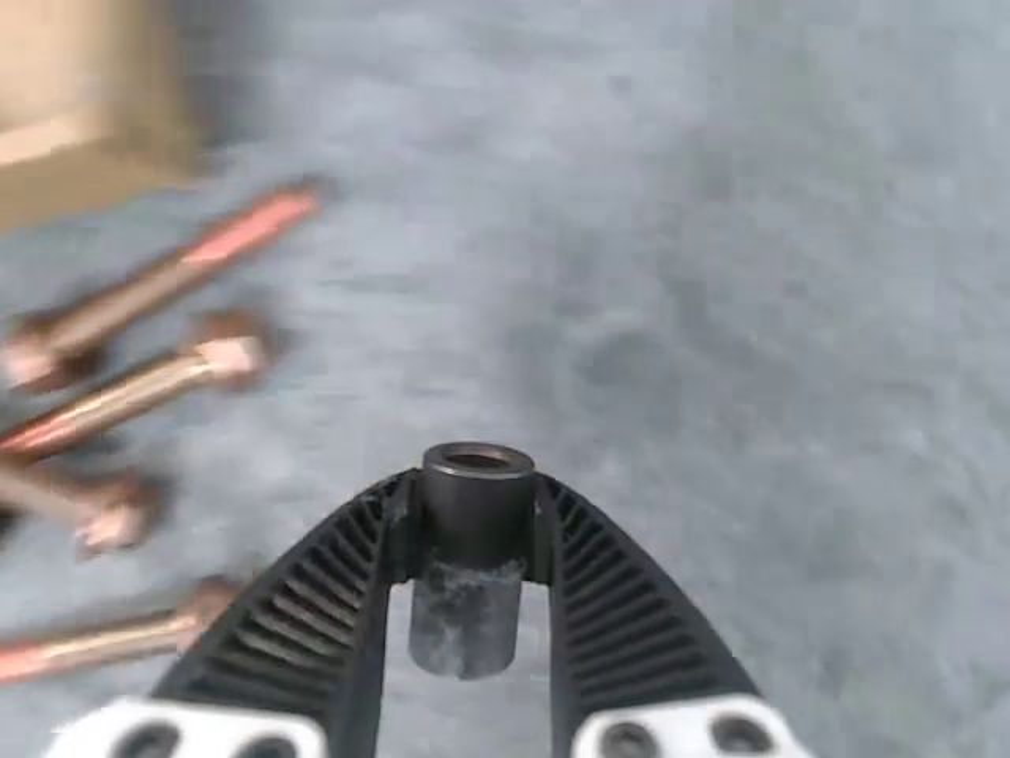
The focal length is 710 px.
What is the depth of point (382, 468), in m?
0.171
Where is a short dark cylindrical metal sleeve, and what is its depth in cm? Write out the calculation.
Pixel: (478, 485)
Opposite edges: (462, 678), (480, 442)
Apparent span = √((480 − 462)² + (678 − 442)²) = 237 px
True span ≈ 3.9 cm
Depth = focal length × true span / apparent span = 710 × 3.9 / 237 = 11.7 cm
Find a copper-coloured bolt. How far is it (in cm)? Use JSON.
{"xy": [226, 354], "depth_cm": 16.0}
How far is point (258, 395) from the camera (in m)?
0.172
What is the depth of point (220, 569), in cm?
17.2
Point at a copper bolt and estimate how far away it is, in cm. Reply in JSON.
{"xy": [51, 351], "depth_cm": 15.9}
